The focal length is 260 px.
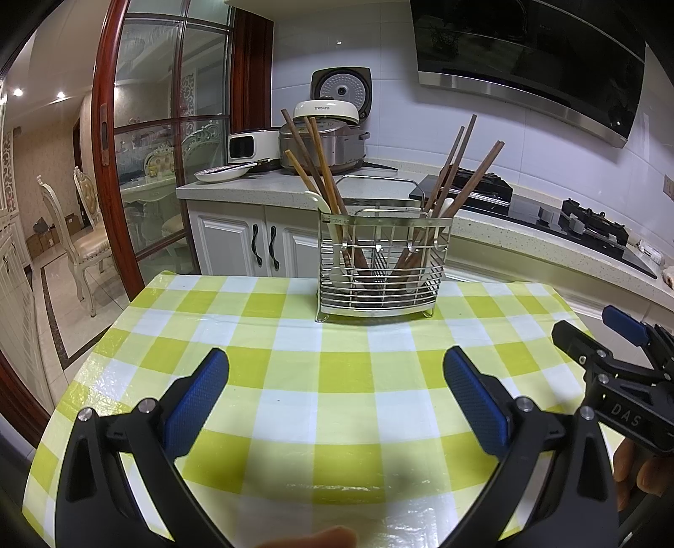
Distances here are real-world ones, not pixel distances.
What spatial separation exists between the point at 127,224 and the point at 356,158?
2.870 feet

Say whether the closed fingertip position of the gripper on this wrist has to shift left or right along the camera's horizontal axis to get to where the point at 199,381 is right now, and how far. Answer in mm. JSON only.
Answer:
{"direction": "left", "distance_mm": 49}

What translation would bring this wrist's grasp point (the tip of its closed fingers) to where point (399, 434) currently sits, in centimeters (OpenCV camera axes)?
(5.7, 10.5, 6.6)

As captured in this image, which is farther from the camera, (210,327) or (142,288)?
(142,288)

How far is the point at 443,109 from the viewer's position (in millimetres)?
791

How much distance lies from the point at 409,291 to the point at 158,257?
1.023 m

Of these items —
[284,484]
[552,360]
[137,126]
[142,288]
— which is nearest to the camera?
[284,484]

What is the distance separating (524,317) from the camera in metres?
0.336

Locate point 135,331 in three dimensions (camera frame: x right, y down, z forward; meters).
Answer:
(-0.292, 0.078, 0.288)

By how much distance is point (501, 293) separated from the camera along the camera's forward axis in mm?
394

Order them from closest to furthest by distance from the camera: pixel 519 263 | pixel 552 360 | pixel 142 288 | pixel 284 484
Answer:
1. pixel 284 484
2. pixel 552 360
3. pixel 519 263
4. pixel 142 288

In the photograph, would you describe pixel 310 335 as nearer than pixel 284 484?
No

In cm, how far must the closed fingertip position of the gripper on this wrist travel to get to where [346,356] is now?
16.1

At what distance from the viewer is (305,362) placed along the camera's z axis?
0.272 m

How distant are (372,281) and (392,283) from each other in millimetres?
24

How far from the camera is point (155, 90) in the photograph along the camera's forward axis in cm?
60.8

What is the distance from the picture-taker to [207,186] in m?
0.723

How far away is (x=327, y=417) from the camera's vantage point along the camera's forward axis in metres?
0.214

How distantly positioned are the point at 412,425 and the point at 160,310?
37.5 cm

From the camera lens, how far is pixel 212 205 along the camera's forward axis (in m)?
0.739

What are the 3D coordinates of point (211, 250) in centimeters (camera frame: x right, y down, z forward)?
(-44.2, -9.7, 84.4)

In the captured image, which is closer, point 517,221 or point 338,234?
point 338,234

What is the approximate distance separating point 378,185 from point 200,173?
60.1cm

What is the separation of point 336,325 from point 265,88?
1231 mm

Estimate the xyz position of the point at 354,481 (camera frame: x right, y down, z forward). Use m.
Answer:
(0.014, 0.162, 0.160)

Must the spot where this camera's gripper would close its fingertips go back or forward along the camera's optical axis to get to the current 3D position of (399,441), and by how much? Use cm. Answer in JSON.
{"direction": "forward", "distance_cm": 6.0}

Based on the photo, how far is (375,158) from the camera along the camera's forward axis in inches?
39.78
